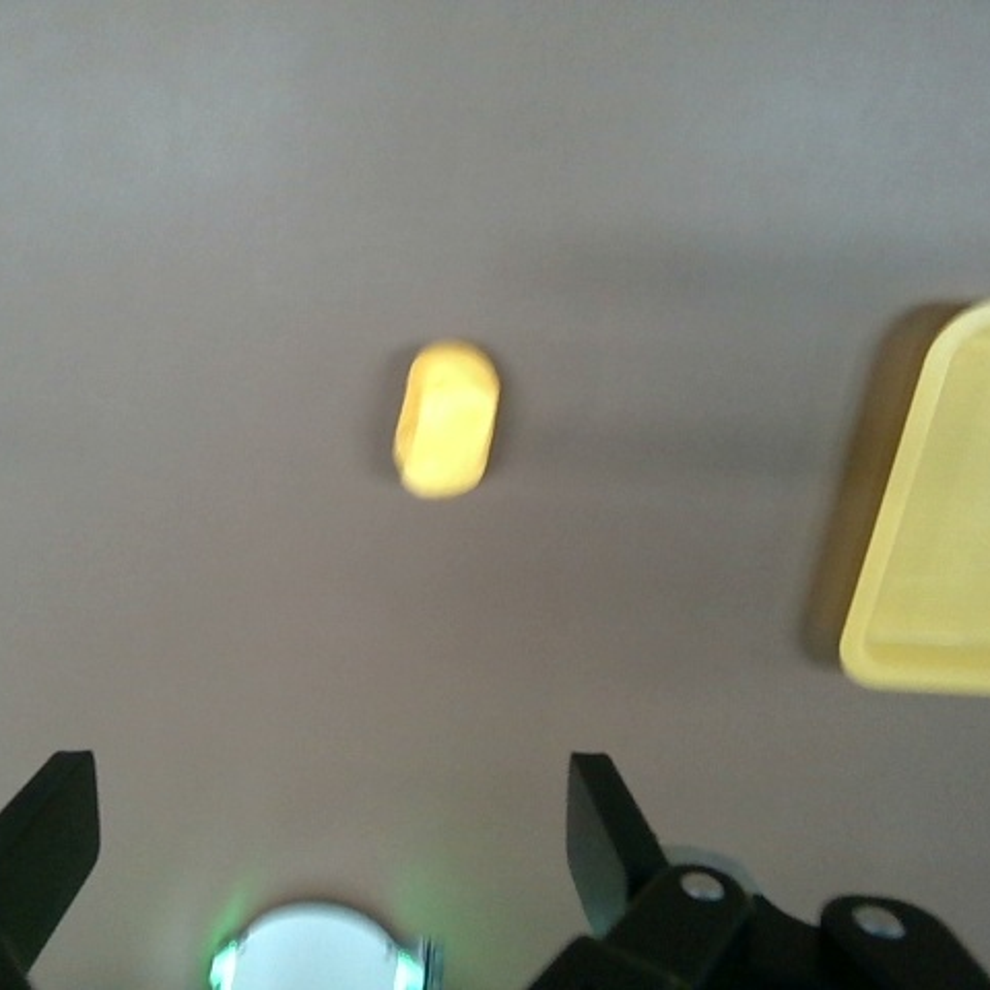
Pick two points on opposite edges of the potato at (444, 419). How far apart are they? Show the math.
Real span: about 5.6 cm
Opposite edges: (402, 412), (495, 429)
Span in the image = sqrt((495 - 402)^2 + (429 - 412)^2) = 95 px
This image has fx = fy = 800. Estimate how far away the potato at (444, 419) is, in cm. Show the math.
Distance from the camera = focal length * real span / span in the image = 800 * 5.6 / 95 = 47.2 cm
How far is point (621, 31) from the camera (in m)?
0.426
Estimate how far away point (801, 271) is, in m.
0.466
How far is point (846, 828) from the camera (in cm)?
60.5
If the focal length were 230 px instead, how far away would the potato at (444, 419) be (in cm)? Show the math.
Distance from the camera = focal length * real span / span in the image = 230 * 5.6 / 95 = 13.6 cm
